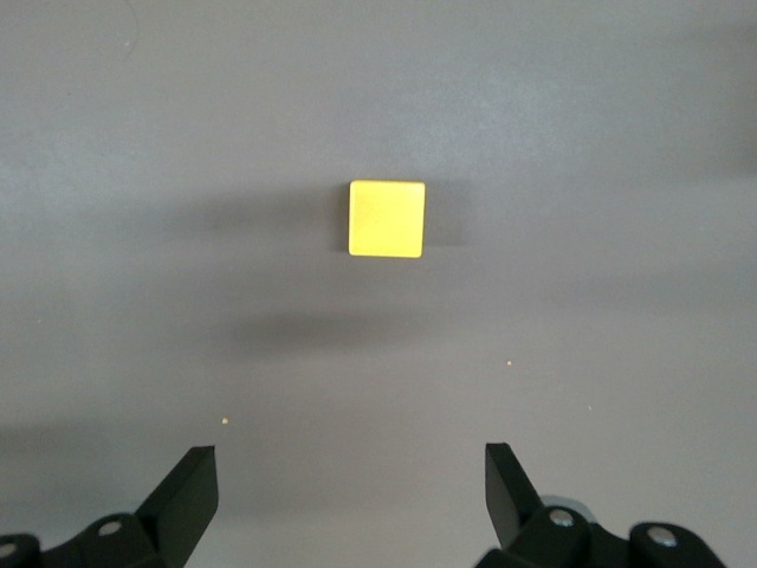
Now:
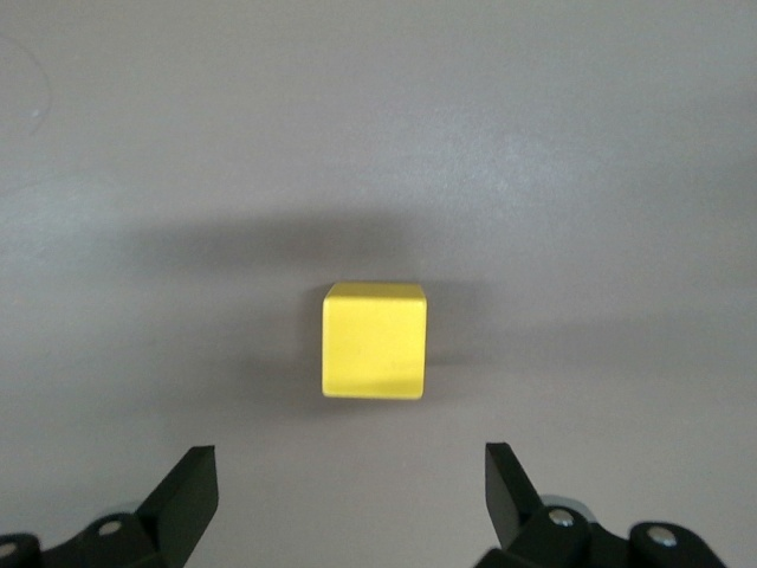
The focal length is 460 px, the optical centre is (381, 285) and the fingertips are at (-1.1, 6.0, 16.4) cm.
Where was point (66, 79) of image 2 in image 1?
[150, 16]
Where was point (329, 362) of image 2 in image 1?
[354, 228]
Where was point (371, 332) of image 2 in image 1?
[385, 207]
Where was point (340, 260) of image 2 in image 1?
[359, 162]
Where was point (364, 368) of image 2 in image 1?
[379, 234]
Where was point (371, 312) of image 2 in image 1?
[385, 192]
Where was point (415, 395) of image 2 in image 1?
[415, 256]
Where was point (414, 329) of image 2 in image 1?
[416, 206]
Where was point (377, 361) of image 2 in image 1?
[388, 229]
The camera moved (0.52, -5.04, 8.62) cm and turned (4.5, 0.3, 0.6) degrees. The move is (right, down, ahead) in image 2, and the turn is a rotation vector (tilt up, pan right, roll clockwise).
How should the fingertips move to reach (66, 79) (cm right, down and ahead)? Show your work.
Same point in image 1: (150, 16)
Lens distortion: small
Without the rotation = (150, 16) rotated by (-4.5, -0.3, -0.6) degrees = (154, 64)
Disparity in x = 154 - 66 = 88 px
Pixels from centre = 154 - 381 = -227 px
Depth = (focal length × move right - pixels from centre × move ahead) / disparity = (460 × 0.52 - (-227) × 8.62) / 88 = (239.2 - (-1956.74)) / 88 = 2195.94 / 88 = 25.0 cm
Right of the camera ≈ -17.3 cm
Down from the camera ≈ -11.4 cm
From the fingertips = (right, down, depth) - fingertips = (-17.3, -11.4, 25.0) - (-1.1, 6.0, 16.4) = (-16.2, -17.4, 8.6) cm
If I closed now, would that point be between the fingertips? no
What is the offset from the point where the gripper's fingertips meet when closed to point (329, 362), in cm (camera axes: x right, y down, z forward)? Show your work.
Same point in image 1: (354, 228)
Lens distortion: small
Without the rotation = (354, 228) rotated by (-4.5, -0.3, -0.6) degrees = (351, 265)
Disparity in y = 265 - 362 = -97 px
Pixels from centre = 265 - 285 = -20 px
Depth = (focal length × move down - pixels from centre × move ahead) / disparity = (460 × (-5.04) - (-20) × 8.62) / (-97) = (-2318.4 - (-172.4)) / (-97) = -2146 / (-97) = 22.1 cm
Right of the camera = (x - centre x) × depth / focal length = (329 - 381) × 22.1 / 460 = -2.5 cm
Down from the camera = (y - centre y) × depth / focal length = (362 - 285) × 22.1 / 460 = 3.7 cm
From the fingertips = (right, down, depth) - fingertips = (-2.5, 3.7, 22.1) - (-1.1, 6.0, 16.4) = (-1.4, -2.3, 5.7) cm
If I closed now, would that point be between the fingertips? no
